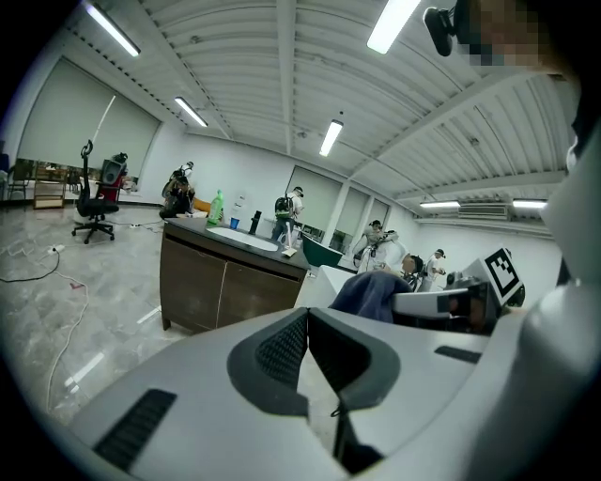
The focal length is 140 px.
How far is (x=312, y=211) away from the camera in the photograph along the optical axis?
4277 mm

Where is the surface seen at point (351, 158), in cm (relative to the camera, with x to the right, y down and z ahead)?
(124.5, -207.7, 321.8)

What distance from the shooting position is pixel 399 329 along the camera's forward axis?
59mm

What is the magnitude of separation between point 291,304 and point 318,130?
321.8 cm

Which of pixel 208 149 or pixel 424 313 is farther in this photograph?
pixel 208 149

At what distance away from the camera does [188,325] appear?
0.65 m

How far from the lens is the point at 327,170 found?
159.98 inches

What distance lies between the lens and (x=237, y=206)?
3751 millimetres

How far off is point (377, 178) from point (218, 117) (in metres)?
4.53

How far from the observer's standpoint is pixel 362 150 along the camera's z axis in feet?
8.19

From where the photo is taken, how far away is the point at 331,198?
4.28 meters

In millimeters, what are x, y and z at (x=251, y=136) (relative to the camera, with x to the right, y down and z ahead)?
(-1522, -3056, 3522)

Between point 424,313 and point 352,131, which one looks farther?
point 352,131

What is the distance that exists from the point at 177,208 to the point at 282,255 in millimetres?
3096

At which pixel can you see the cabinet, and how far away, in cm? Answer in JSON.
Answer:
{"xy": [225, 291], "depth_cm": 65.1}

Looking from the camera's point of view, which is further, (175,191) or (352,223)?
(352,223)

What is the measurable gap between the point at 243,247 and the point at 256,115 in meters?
3.42

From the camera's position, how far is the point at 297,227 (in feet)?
12.21
